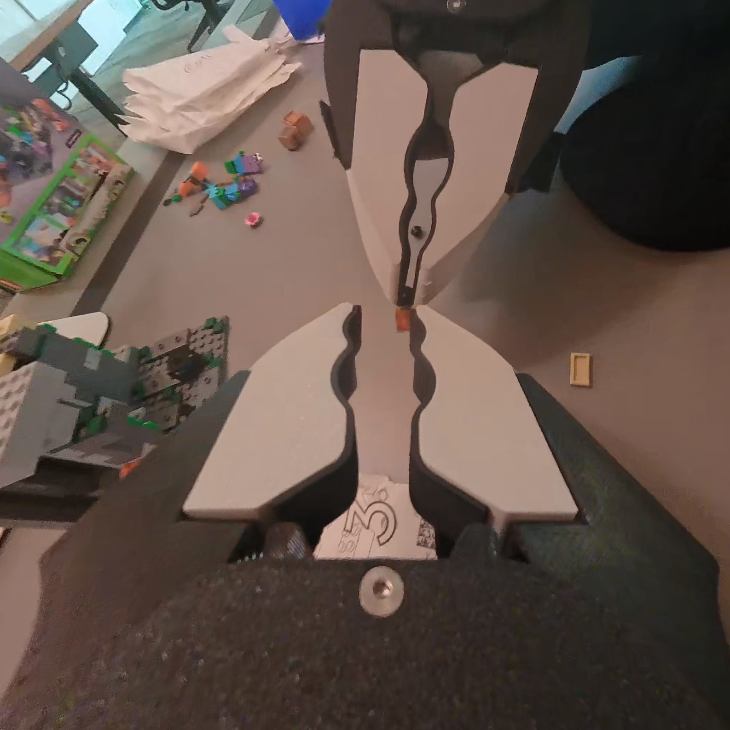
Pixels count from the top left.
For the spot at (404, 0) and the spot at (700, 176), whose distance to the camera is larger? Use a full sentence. Of the spot at (404, 0) and the spot at (700, 176), the camera is farther from the spot at (700, 176).
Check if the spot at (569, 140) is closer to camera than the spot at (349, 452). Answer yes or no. no
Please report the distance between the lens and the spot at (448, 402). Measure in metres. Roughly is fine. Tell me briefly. The depth at the spot at (448, 402) is 0.08 m.
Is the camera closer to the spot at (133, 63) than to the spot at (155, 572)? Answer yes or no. no
